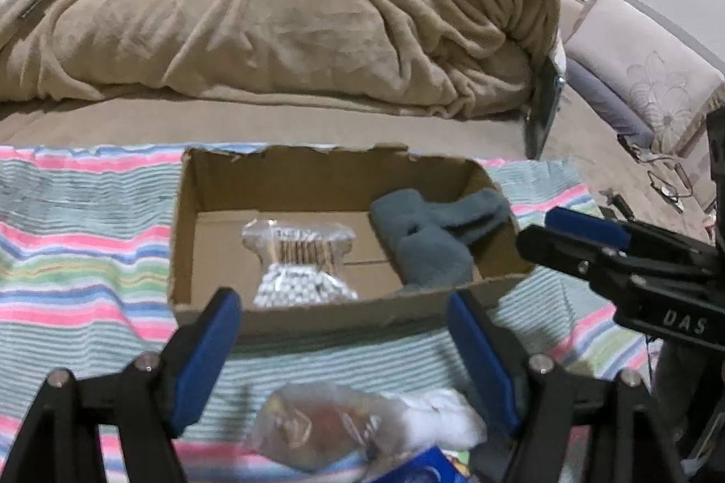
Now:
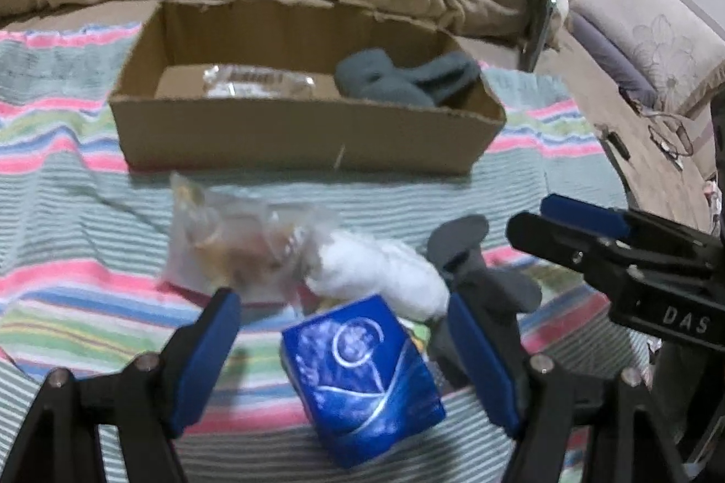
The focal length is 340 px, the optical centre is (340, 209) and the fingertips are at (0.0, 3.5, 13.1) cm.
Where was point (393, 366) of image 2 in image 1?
out of view
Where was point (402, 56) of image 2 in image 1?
[433, 190]
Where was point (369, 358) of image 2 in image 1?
out of view
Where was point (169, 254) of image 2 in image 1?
[253, 435]
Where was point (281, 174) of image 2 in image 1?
[335, 337]
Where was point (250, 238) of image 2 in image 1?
[334, 430]
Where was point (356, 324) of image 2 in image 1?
[420, 472]
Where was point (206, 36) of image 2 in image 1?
[237, 181]
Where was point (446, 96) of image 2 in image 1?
[477, 237]
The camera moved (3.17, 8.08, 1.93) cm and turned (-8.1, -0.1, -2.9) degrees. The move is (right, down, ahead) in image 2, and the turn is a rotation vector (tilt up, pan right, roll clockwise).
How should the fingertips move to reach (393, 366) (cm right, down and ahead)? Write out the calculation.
Match in image 1: out of view, so can't triangulate
Depth by eye ~ 13.9 cm
Right of the camera ~ 2.4 cm
Down from the camera ~ 7.0 cm
From the fingertips = (right, down, depth) - fingertips = (2.4, 7.0, 13.9) - (0.0, 3.5, 13.1) = (2.4, 3.5, 0.8) cm
Between the fingers? no
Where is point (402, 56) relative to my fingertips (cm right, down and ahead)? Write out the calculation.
Match in image 1: (433, 190)
Lens distortion: too large to triangulate
Depth by eye ~ 28.1 cm
Right of the camera ~ 5.6 cm
Down from the camera ~ -13.8 cm
From the fingertips = (right, down, depth) - fingertips = (5.6, -13.8, 28.1) - (0.0, 3.5, 13.1) = (5.6, -17.3, 15.0) cm
Between the fingers? no
